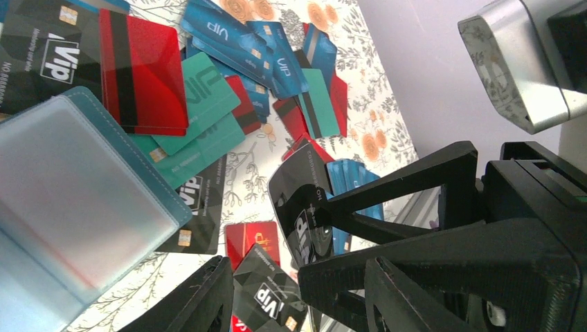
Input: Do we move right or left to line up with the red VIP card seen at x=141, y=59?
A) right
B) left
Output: B)
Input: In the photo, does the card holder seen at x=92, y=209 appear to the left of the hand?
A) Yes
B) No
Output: A)
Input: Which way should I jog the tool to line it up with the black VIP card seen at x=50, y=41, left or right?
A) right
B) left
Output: B)
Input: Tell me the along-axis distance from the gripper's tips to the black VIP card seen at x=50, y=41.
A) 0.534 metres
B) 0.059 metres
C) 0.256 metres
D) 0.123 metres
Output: D)
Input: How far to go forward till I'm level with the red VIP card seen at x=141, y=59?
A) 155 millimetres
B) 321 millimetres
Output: A)
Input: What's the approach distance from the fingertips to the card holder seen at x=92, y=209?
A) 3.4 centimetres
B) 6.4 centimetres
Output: B)
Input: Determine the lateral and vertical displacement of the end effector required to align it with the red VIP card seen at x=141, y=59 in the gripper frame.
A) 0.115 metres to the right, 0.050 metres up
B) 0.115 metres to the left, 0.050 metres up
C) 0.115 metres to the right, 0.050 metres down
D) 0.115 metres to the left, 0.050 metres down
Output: B)
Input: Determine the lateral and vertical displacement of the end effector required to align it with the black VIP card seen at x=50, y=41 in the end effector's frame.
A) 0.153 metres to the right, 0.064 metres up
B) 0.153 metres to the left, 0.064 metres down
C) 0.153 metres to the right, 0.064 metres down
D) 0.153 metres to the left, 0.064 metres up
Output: D)
